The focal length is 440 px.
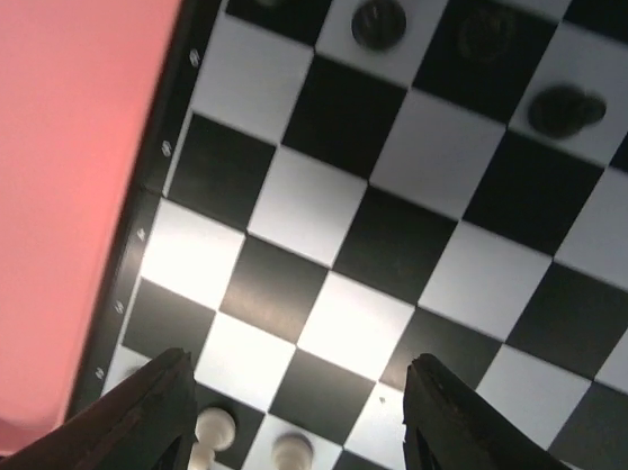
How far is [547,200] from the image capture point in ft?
0.449

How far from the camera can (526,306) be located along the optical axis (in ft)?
0.480

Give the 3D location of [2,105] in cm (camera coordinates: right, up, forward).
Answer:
(-12.2, 5.1, 16.5)

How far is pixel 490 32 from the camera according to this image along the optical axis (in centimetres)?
12.4

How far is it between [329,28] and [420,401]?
4.21 inches

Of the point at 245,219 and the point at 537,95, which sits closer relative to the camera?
the point at 537,95

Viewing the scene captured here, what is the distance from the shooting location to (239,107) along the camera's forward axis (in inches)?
5.60

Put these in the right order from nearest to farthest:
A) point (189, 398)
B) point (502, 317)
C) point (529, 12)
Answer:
point (189, 398) → point (529, 12) → point (502, 317)

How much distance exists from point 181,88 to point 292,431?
0.131m

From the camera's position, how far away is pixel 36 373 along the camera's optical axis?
19.5 cm

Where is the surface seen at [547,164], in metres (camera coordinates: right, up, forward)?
(0.070, 0.021, 0.134)

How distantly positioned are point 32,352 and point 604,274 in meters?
0.226

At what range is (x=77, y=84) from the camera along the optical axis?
0.159 metres

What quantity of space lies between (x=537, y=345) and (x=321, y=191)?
88 millimetres

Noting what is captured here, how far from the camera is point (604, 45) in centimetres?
12.4

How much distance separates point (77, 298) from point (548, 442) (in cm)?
18.8

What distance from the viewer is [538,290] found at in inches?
5.68

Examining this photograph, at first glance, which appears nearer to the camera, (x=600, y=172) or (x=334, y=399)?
(x=600, y=172)

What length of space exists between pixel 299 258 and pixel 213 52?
2.90 inches

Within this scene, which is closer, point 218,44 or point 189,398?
point 189,398

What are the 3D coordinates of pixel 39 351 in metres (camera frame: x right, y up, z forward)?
(-0.121, -0.052, 0.191)

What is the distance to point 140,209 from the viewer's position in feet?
0.512

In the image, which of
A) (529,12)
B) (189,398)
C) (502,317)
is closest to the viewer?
(189,398)
